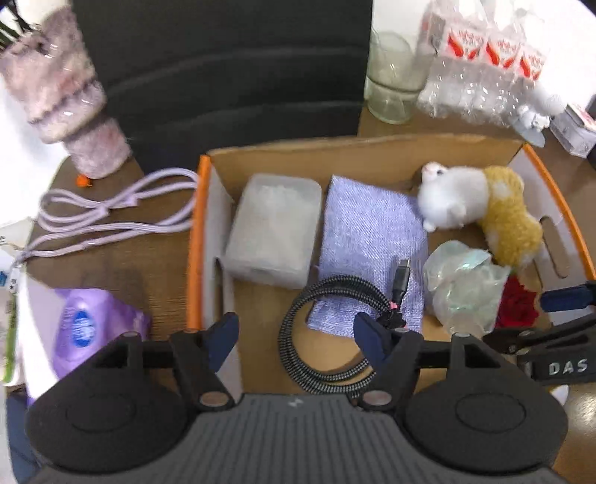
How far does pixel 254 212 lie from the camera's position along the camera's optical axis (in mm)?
214

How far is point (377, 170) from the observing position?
0.239 metres

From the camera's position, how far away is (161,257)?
24.7 cm

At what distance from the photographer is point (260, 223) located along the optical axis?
0.212m

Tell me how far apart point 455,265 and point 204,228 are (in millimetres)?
178

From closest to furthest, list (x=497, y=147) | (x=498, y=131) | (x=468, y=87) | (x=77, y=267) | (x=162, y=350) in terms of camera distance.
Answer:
(x=162, y=350)
(x=497, y=147)
(x=77, y=267)
(x=468, y=87)
(x=498, y=131)

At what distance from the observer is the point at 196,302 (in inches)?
5.98

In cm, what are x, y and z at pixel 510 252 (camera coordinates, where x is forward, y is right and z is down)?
(19.5, 19.1, 0.3)

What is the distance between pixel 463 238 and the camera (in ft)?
0.780

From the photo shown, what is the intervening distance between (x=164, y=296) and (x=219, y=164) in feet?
0.414

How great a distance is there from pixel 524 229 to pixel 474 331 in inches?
4.63

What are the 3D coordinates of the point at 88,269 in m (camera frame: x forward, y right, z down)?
(0.245, -0.232, 0.022)

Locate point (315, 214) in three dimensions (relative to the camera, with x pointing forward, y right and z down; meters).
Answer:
(0.223, 0.015, -0.029)

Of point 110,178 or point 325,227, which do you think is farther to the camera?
point 110,178

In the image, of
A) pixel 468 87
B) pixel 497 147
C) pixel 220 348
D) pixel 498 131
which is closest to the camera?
pixel 220 348

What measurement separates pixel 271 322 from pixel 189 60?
23.6cm

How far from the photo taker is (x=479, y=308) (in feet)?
0.510

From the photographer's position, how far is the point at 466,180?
0.209 meters

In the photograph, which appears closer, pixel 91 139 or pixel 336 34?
pixel 336 34

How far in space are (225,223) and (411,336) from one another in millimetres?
175

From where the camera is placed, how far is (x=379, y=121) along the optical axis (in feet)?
1.062

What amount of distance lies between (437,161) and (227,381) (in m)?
0.255

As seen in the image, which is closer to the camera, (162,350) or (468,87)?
(162,350)
